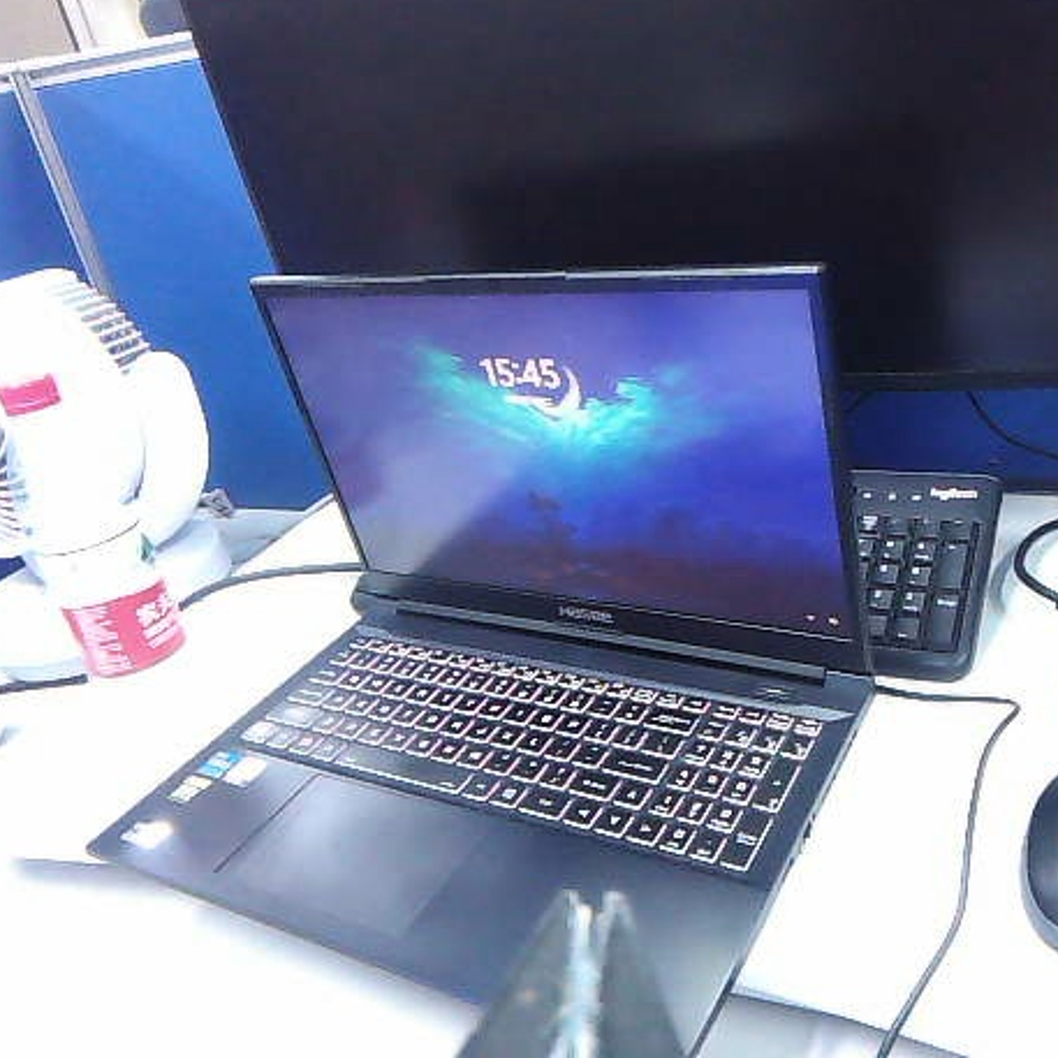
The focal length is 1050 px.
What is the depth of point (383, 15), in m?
0.635
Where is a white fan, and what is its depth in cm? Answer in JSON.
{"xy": [68, 431], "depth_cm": 63.7}
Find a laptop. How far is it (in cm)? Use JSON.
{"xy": [598, 686], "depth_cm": 61.4}
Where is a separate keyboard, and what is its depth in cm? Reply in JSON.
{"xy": [929, 524], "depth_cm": 66.0}
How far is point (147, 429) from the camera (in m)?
0.841
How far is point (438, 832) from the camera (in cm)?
53.0
